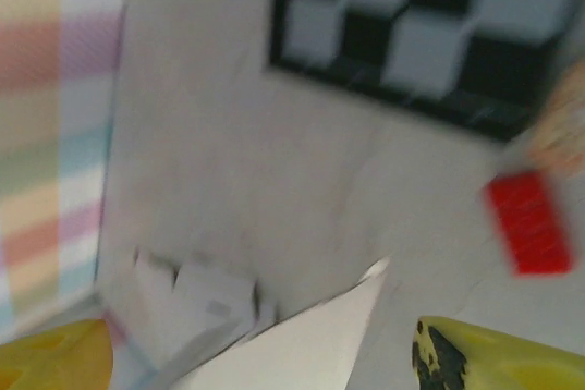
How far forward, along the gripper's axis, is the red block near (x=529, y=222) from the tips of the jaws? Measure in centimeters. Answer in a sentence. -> Depth-wise, along the approach, the red block near (x=529, y=222) lies in front of the fingers by 15.6 cm.
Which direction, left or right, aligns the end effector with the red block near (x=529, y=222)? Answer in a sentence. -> Horizontally, the red block near (x=529, y=222) is offset from the gripper to the right.
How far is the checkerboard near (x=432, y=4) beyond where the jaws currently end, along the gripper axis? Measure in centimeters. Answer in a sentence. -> In the gripper's forward direction, the gap from the tips to the checkerboard near (x=432, y=4) measures 18.7 cm.
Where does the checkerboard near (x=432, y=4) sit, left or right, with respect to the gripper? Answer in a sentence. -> To bring the tool in line with the checkerboard near (x=432, y=4), nudge it right.
